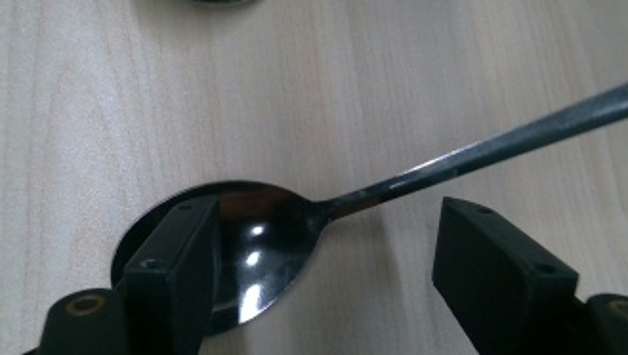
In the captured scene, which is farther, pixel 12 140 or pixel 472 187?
pixel 472 187

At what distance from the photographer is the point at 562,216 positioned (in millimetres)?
134

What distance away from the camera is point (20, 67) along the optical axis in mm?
104

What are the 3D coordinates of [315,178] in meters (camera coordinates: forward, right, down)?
(0.118, 0.000, 0.000)

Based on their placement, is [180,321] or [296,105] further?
[296,105]

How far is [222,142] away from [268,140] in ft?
0.042

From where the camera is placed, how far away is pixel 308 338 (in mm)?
110

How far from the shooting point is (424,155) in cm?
12.7

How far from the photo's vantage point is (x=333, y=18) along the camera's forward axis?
12.7 cm

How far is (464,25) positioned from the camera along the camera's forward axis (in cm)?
13.7

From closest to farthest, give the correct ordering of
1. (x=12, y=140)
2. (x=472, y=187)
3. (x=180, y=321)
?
1. (x=180, y=321)
2. (x=12, y=140)
3. (x=472, y=187)

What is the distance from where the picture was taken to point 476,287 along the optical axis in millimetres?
80

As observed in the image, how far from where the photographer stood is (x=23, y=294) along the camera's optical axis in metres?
0.096

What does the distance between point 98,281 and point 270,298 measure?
45 millimetres

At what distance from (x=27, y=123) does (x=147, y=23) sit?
41 mm

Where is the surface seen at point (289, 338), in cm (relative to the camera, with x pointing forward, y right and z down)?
(10.9, -0.7, 4.3)

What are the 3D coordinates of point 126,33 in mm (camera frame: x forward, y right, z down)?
(112, -51, -39)

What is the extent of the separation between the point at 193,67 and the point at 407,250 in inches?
3.13

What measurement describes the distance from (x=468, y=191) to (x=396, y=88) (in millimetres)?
38

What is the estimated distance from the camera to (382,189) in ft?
0.392

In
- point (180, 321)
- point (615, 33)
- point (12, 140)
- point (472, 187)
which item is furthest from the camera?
point (615, 33)

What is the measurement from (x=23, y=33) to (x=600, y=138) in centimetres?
17.6

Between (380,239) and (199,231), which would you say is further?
(380,239)
